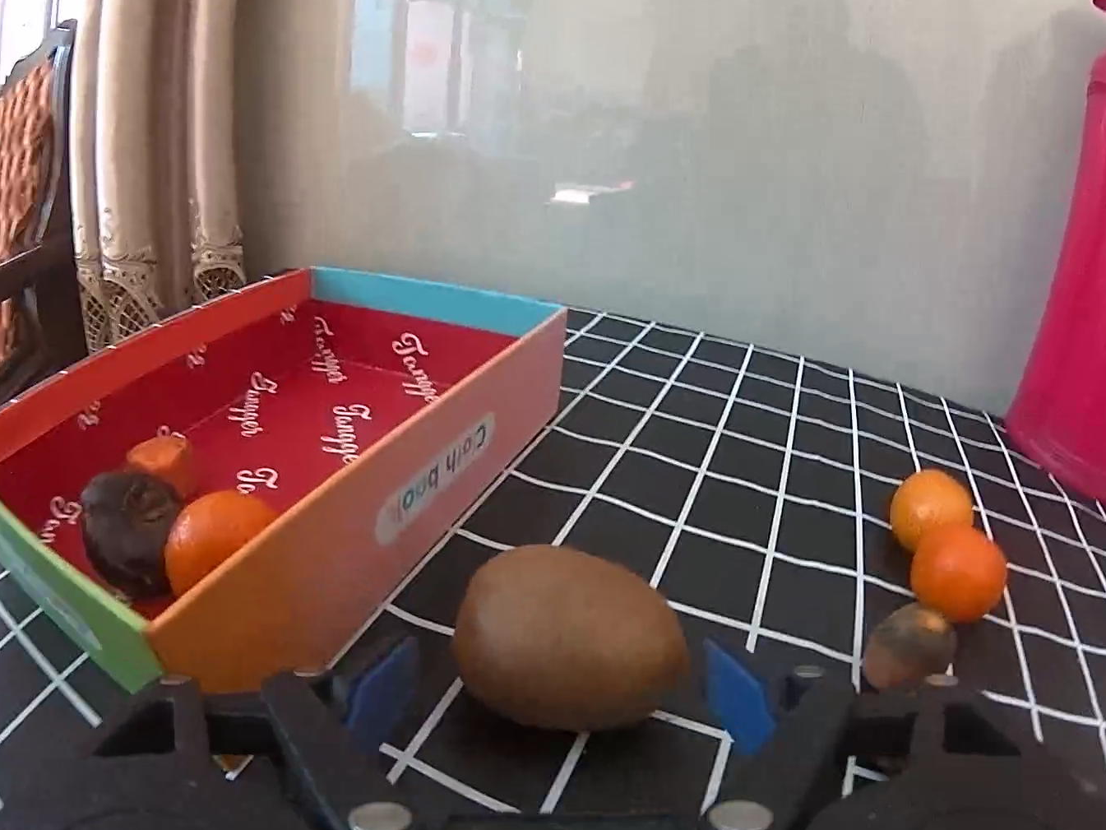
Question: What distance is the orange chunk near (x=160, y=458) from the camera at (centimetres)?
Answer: 20.5

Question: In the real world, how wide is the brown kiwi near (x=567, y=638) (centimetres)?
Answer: 5.2

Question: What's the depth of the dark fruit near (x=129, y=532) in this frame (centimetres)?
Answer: 16.3

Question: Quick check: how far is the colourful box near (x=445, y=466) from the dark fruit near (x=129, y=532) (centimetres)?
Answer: 11.2

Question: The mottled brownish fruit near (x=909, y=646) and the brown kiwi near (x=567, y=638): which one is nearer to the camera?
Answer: brown kiwi

